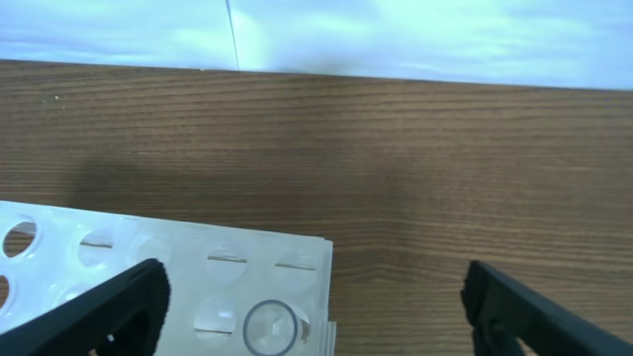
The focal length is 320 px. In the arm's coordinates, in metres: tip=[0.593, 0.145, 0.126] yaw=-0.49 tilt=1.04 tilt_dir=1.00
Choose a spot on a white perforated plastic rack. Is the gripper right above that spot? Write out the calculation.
White perforated plastic rack: at (249, 276)
Spot straight below the gripper: (311, 293)
Offset right in the image ~ -0.027 m
Offset up in the image ~ 0.006 m
Image right, in the arm's axes = (cos(yaw), sin(yaw)) = (cos(-0.49), sin(-0.49)) = (0.882, -0.471)
Image up, in the arm's axes = (-sin(yaw), cos(yaw)) = (0.471, 0.882)
Move = offset right * image right + offset up * image up = -0.027 * (0.882, -0.471) + 0.006 * (0.471, 0.882) = (-0.021, 0.018) m
Goal = tip + move = (0.593, 0.145) + (-0.021, 0.018) = (0.572, 0.163) m
Length of the move = sqrt((-0.021)**2 + 0.018**2) = 0.028 m
Lined up (within 0.02 m)? 0.028 >= 0.02, so no
